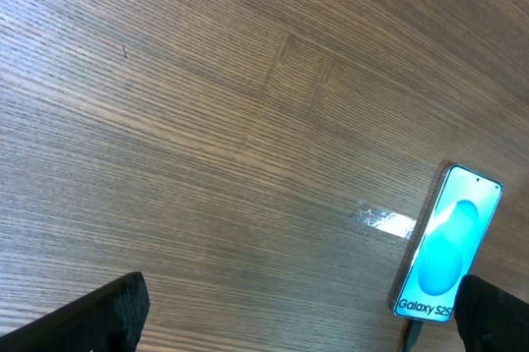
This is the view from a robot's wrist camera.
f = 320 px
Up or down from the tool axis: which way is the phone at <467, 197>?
down
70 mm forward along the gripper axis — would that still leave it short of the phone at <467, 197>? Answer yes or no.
yes
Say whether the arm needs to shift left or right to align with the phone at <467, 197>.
right
